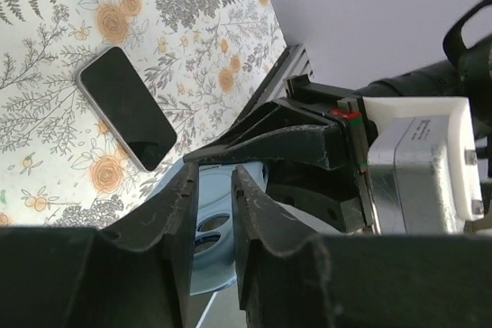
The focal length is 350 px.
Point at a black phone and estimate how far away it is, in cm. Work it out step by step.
Pixel: (111, 84)
Endpoints: (94, 59), (162, 159)
Size in pixels = sqrt((162 - 94)**2 + (159 - 59)**2) = 121 px
Real size ~ 14.5 cm
Distance from the camera = focal length * real size / size in pixels = 350 * 14.5 / 121 = 41.9 cm
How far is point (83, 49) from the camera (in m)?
0.374
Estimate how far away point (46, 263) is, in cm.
3.2
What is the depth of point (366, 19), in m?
0.708
